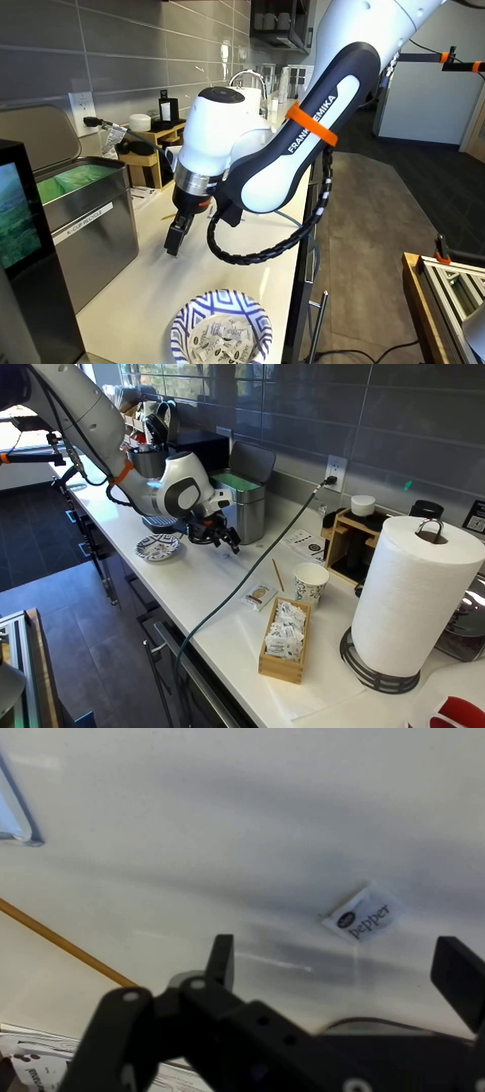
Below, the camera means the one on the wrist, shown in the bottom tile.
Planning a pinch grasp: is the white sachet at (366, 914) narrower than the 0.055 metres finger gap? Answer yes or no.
Yes.
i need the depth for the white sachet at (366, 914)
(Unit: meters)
Approximately 0.193 metres.
